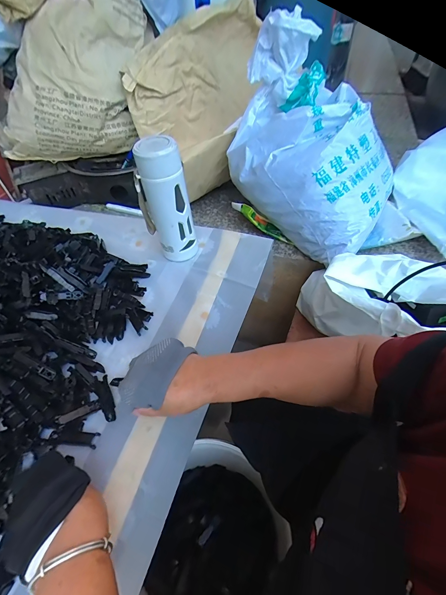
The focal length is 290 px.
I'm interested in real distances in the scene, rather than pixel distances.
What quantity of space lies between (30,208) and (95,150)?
21.9cm

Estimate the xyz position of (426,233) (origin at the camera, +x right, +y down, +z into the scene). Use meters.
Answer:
(0.458, -0.143, 0.640)

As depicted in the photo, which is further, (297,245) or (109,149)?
(109,149)

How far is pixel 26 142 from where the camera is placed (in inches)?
27.38

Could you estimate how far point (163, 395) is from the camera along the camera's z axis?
1.132 feet

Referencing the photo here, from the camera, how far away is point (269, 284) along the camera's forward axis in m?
0.754

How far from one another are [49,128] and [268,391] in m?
0.753

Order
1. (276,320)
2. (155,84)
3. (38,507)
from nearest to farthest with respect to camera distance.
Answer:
(38,507) → (155,84) → (276,320)

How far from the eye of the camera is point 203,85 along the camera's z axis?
0.810 m

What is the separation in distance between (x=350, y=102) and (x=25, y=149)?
2.439 feet

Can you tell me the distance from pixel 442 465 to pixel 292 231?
1.781 feet

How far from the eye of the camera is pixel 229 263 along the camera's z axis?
55.8cm

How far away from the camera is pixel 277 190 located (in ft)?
2.076

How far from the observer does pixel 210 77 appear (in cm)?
81.6

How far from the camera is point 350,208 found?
0.592 metres

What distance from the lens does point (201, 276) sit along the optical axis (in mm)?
543

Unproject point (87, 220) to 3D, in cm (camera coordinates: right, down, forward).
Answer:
(-31.3, -17.8, 67.9)

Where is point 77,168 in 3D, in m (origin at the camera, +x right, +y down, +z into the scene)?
(-0.415, -0.368, 0.837)

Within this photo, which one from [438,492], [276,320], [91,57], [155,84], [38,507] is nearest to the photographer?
[438,492]

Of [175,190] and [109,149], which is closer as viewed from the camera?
[175,190]

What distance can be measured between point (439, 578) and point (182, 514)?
0.536 meters

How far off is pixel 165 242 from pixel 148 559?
453mm

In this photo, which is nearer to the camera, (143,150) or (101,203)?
(143,150)
